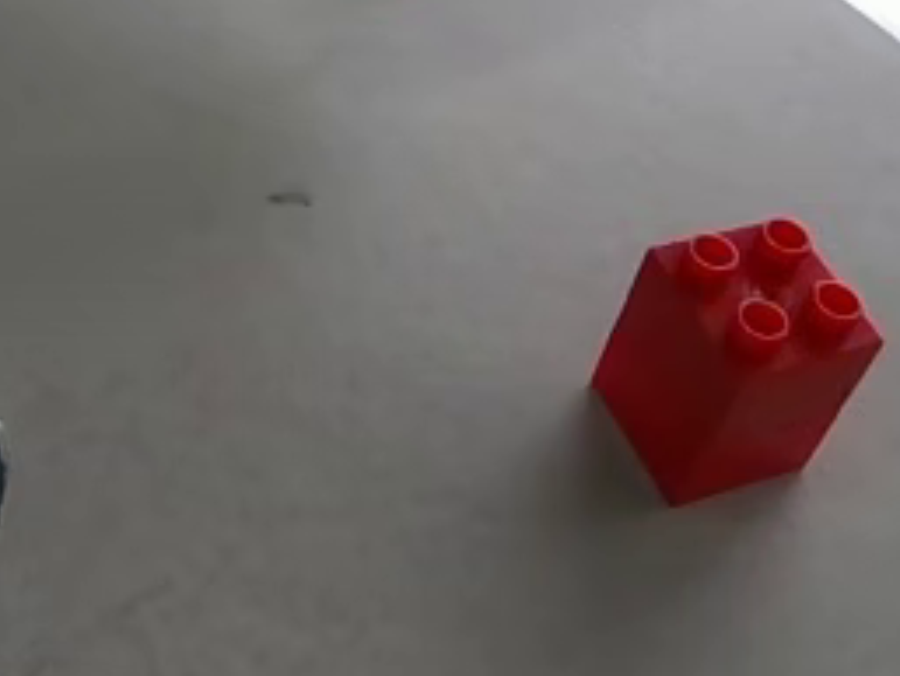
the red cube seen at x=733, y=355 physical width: 5 cm
